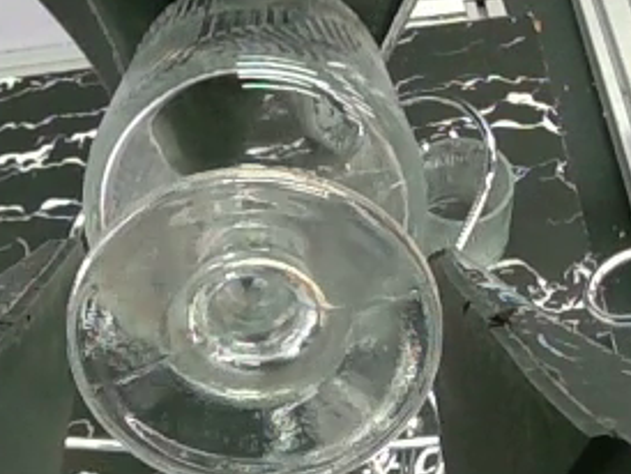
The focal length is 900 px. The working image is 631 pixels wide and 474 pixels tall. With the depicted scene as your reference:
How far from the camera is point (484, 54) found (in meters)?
0.774

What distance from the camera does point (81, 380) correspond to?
13.6cm

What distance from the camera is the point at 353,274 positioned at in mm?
137

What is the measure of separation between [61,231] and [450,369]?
65.1 cm

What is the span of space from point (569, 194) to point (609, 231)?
40mm

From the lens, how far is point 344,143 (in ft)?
0.520

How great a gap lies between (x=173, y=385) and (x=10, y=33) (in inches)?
32.58

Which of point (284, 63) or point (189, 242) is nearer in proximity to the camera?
point (189, 242)

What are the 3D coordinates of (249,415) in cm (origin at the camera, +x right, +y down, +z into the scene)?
(-1.0, 2.7, 14.0)

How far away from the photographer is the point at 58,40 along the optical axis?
881 mm

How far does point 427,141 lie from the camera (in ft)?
2.412

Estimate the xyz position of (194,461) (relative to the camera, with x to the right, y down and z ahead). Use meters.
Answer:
(-0.019, 0.034, 0.140)

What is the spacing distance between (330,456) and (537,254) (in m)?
0.558

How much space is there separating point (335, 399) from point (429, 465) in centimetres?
48.0

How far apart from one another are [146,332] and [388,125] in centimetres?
5.7

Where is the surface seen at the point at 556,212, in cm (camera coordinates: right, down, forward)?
(18.1, -1.9, 68.9)

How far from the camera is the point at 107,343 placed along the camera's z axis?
137 millimetres

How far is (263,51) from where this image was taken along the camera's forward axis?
0.160 metres

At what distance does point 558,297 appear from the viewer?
0.657 m
